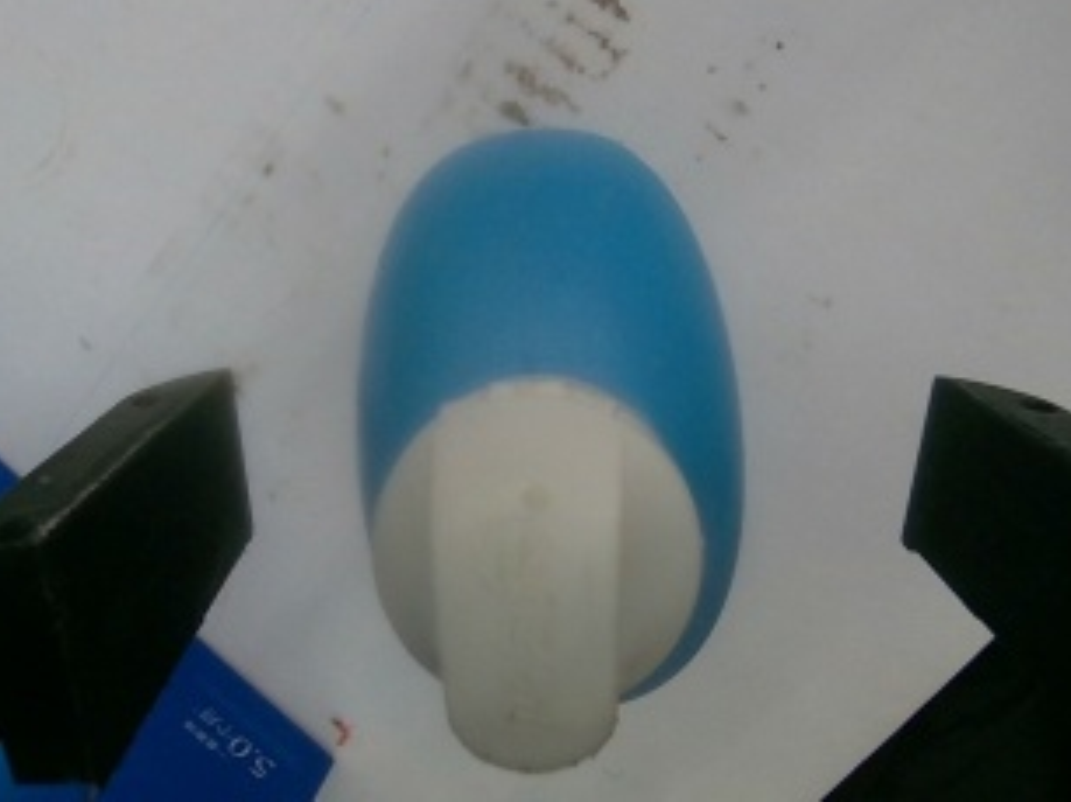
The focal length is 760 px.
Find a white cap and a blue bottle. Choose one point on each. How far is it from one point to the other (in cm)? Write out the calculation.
White cap: pixel (533, 530), depth ≈ 6.5 cm
Blue bottle: pixel (554, 429), depth ≈ 7.1 cm
Gap in the image plane ≈ 0.9 cm
Depth gap = 7.1 - 6.5 = 0.6 cm
Straight-line distance = sqrt(gap in the image plane^2 + depth gap^2) = sqrt(0.9^2 + 0.6^2) = 1.1 cm
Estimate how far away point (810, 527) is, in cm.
25.9
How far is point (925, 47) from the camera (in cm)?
23.6
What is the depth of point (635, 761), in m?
0.276
